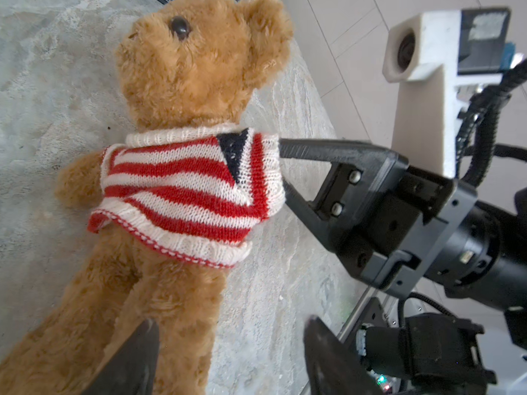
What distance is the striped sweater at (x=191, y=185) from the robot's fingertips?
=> 7.5 centimeters.
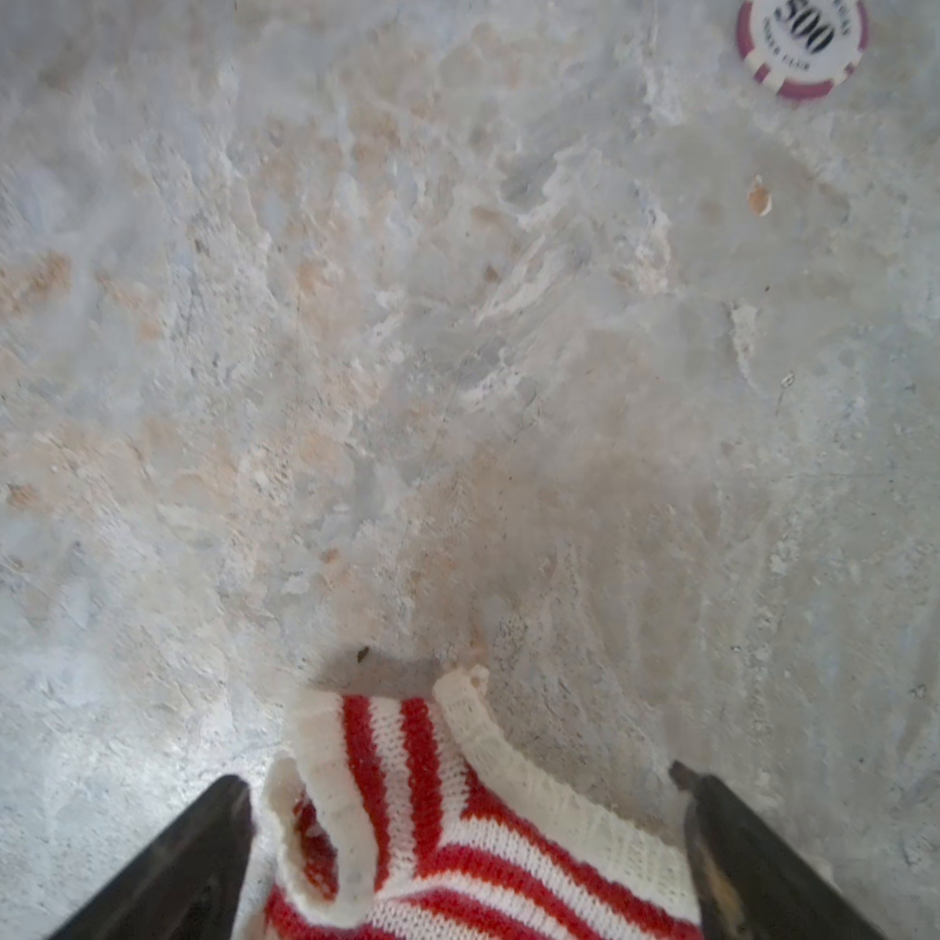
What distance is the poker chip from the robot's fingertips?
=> 22.7 centimeters.
